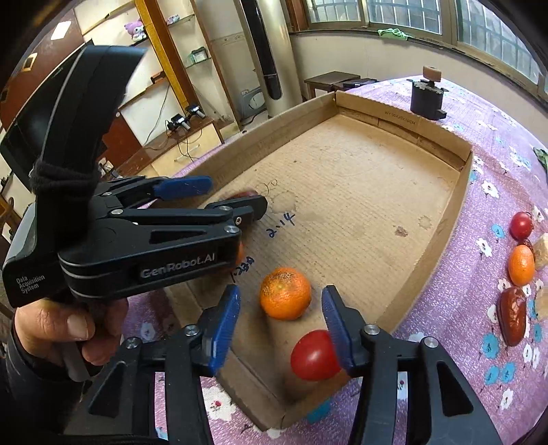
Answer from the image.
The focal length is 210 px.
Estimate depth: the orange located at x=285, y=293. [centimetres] The camera is 11.8cm from the orange located at x=285, y=293.
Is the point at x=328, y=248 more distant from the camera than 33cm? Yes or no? No.
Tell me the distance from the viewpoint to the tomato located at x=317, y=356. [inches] The depth is 3.8in.
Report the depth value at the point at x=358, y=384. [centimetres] Roughly 10.2cm.
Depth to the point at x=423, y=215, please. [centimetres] 15.5cm.
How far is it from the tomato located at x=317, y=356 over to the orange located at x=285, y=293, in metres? About 0.040m, straight-line.
